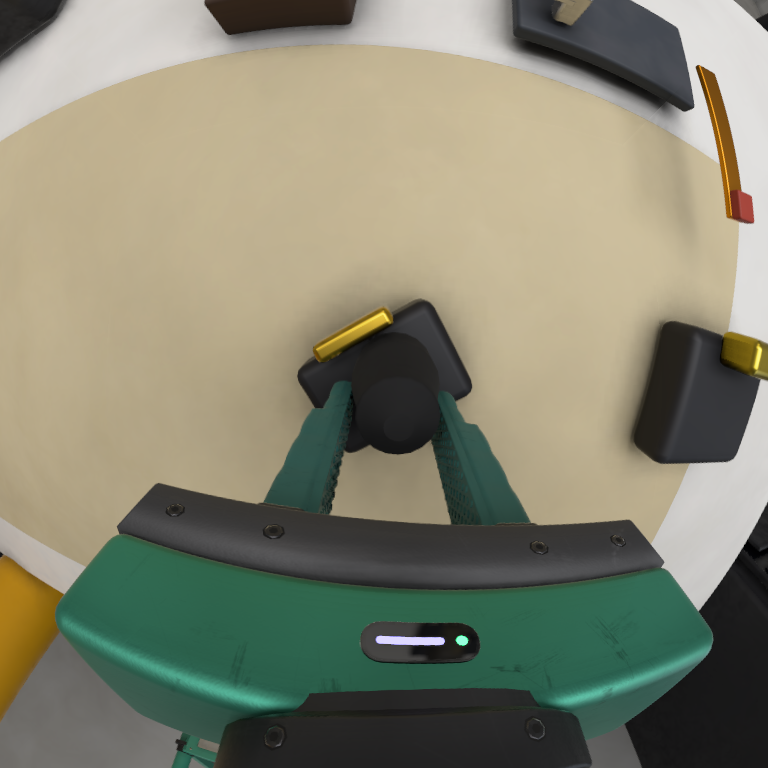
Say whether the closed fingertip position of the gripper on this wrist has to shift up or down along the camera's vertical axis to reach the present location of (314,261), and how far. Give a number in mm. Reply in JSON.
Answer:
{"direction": "up", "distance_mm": 97}

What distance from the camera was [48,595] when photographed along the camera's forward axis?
1.341 feet

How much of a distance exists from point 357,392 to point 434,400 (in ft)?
0.125

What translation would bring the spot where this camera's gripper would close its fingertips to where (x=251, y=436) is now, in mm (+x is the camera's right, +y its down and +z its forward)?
(-112, 30, 63)

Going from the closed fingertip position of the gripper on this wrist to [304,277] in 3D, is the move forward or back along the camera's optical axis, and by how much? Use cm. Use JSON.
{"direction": "forward", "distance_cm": 2.7}

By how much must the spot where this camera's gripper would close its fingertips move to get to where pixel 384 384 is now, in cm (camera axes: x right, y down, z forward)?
(-0.4, -1.2, -6.7)

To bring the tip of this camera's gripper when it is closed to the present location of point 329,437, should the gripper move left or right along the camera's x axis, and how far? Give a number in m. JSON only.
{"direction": "left", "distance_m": 0.026}

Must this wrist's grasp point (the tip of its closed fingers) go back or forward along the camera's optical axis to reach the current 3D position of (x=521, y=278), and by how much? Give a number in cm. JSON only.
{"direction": "forward", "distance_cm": 2.6}

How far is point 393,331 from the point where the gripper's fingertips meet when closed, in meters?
0.044

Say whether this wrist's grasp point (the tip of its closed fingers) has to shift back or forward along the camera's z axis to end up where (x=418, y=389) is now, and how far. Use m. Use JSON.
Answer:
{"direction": "back", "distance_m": 0.067}

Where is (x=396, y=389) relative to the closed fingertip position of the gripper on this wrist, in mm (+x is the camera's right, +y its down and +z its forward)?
(0, -10, -68)

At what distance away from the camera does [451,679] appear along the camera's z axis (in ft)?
0.126

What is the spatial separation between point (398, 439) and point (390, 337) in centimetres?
7.4

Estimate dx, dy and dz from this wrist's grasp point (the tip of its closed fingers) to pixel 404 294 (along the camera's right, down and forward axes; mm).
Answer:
(10, -74, 31)

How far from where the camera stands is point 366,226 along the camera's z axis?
0.225 meters

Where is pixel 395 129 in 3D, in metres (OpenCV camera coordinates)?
(0.008, -0.178, 0.203)

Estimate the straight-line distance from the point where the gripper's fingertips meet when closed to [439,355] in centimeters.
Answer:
4.3

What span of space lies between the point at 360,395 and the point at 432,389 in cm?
3.2

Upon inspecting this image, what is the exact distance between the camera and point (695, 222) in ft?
0.690

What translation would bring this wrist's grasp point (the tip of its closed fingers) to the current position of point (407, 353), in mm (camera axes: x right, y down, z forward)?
(7, -27, -38)
